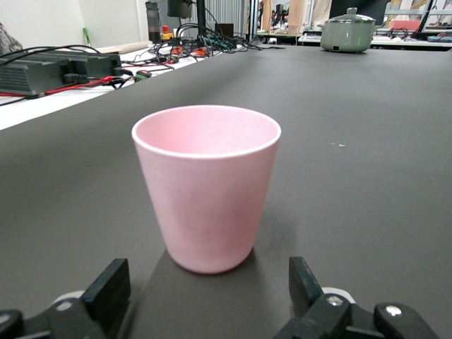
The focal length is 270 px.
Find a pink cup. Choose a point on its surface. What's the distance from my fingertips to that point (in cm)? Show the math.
Where the fingertips would meet: pixel (211, 275), depth ≈ 16.4 cm
Pink cup: pixel (206, 157), depth ≈ 11.0 cm
Ahead = object depth - fingertip depth = 11.0 - 16.4 = -5.4 cm
Right of the fingertips ≈ 0.2 cm
Down from the fingertips ≈ -6.8 cm
Distance = √(ahead² + right² + down²) = √((-5.4)² + 0.2² + (-6.8)²) = 8.7 cm
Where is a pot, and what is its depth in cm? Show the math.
Pixel: (347, 32)
Opposite edges: (322, 29), (373, 31)
Size in pixels = √((373 - 322)² + (31 - 29)²) = 51 px
Real size ≈ 23.9 cm
Depth = focal length · real size / size in pixels = 270 · 23.9 / 51 = 126.5 cm
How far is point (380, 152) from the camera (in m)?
0.314
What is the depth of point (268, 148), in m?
0.122
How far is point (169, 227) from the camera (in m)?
0.145
